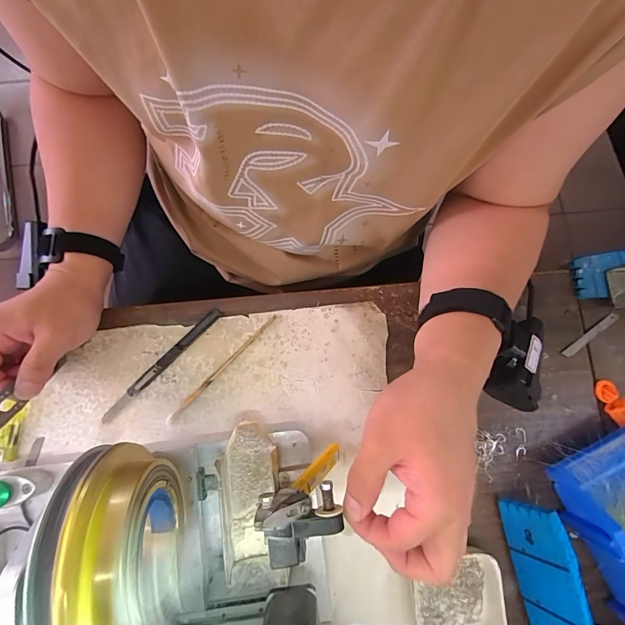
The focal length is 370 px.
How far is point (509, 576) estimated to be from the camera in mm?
362

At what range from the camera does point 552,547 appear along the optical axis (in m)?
0.325

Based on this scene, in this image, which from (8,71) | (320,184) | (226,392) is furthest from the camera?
(8,71)

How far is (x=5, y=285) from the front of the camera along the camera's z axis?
112.9cm

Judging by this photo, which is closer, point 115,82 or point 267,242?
point 115,82

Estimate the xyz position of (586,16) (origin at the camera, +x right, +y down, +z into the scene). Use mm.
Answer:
(136, -147, 183)

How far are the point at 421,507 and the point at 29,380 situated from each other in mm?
344

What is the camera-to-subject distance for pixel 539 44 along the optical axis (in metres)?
0.196

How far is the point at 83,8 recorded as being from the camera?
0.740 ft

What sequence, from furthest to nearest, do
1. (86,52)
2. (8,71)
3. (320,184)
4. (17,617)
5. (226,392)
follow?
(8,71) → (226,392) → (320,184) → (86,52) → (17,617)

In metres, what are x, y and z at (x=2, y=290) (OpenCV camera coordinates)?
(-0.942, -0.067, 1.121)

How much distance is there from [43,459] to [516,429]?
505mm

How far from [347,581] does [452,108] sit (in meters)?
0.422

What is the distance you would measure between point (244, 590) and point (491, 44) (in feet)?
1.420

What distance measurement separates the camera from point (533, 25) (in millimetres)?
187

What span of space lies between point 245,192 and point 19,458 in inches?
14.29

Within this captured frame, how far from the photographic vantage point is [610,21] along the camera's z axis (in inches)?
7.22

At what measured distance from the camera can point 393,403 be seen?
10.01 inches

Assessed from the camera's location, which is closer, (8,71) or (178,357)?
(178,357)

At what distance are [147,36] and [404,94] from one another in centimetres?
16.7

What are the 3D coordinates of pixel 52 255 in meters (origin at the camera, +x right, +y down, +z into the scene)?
(-0.258, -0.056, 0.366)

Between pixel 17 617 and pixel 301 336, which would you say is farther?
pixel 301 336

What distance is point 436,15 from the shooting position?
0.187 metres
